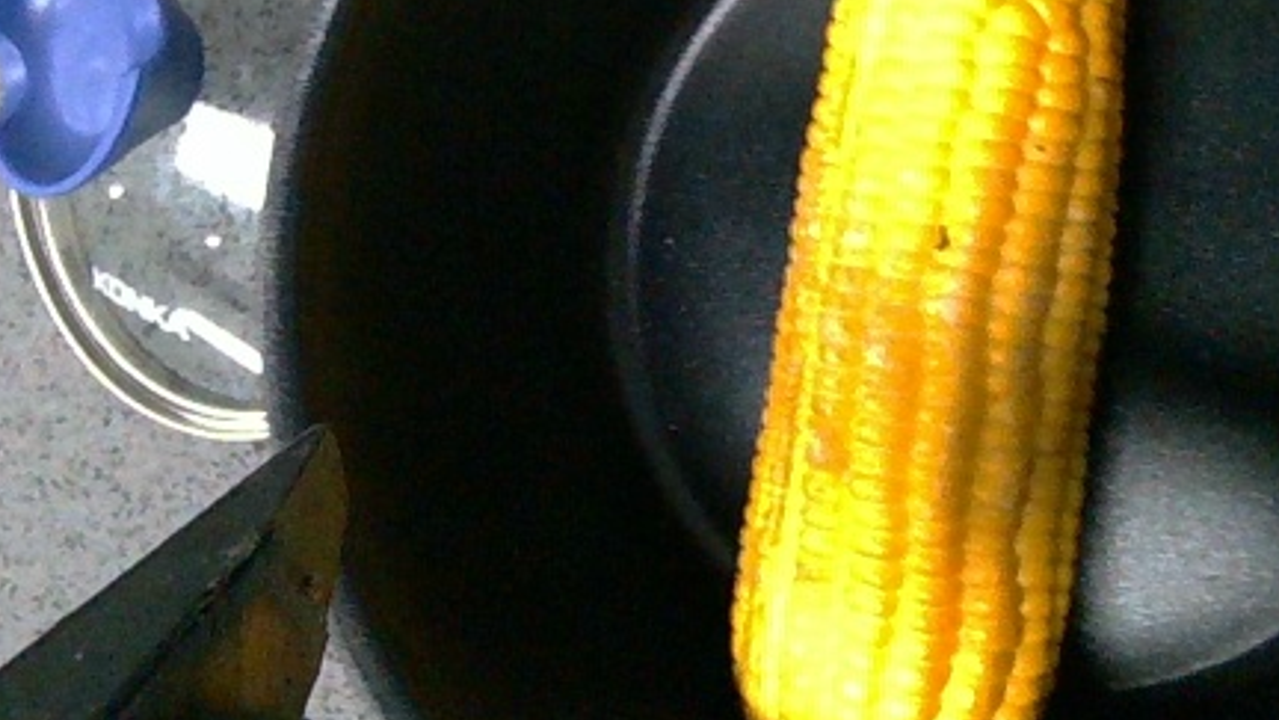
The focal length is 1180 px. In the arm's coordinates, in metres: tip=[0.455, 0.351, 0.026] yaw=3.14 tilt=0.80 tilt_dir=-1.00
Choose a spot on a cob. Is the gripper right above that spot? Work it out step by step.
Cob: at (942, 268)
Where the gripper would land: (1019, 413)
Error right in the picture ≈ -0.008 m
Error up in the picture ≈ 0.020 m
Picture right, in the arm's axes = (cos(yaw), sin(yaw)) = (cos(3.14), sin(3.14)) = (-1.000, 0.002)
Picture up, in the arm's axes = (-sin(yaw), cos(yaw)) = (-0.002, -1.000)
Move = error right · picture right + error up · picture up = -0.008 · (-1.000, 0.002) + 0.020 · (-0.002, -1.000) = (0.008, -0.020) m
New position = tip + move = (0.455, 0.351) + (0.008, -0.020) = (0.463, 0.331) m
Length of the move = √(0.008² + (-0.020)²) = 0.022 m
Lined up (within 0.02 m)? 0.022 ≥ 0.02, so no
